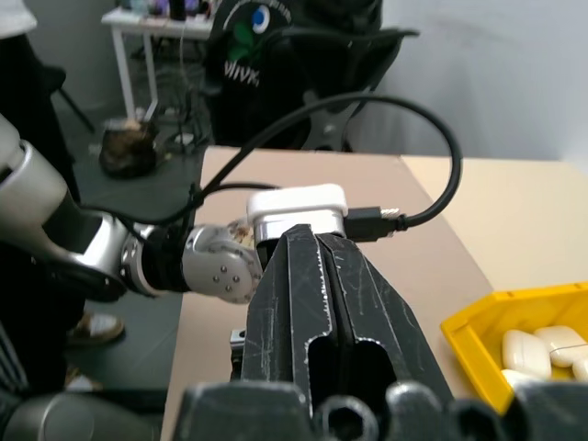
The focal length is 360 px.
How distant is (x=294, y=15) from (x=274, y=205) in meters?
0.965

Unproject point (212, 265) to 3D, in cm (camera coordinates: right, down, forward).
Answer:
(-6.0, 3.6, 28.3)

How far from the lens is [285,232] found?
0.273 feet

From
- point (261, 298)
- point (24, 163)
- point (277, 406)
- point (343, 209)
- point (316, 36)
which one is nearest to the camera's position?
point (277, 406)

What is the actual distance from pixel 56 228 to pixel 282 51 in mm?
826

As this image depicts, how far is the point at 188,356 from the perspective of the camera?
1.138ft

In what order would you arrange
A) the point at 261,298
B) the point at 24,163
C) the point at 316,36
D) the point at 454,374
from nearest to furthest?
the point at 261,298, the point at 24,163, the point at 454,374, the point at 316,36

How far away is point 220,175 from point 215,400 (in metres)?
0.237

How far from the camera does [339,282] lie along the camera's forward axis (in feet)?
0.224

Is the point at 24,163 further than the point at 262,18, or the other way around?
the point at 262,18

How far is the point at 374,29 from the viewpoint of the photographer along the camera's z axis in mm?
976

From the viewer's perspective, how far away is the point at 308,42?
0.944 metres

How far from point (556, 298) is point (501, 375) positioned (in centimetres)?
11.4

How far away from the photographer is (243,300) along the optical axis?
29.8 cm

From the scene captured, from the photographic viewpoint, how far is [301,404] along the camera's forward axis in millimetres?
42

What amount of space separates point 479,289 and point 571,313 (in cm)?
9.4

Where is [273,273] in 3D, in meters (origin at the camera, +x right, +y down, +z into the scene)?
(-0.003, 0.011, 0.073)

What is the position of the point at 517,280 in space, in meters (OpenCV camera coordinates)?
(0.297, 0.080, 0.467)

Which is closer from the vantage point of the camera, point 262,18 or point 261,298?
point 261,298

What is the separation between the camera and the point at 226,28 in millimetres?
1027

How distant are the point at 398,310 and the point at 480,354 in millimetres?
319

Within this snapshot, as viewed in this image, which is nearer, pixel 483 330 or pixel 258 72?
pixel 483 330

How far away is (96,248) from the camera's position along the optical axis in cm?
29.9
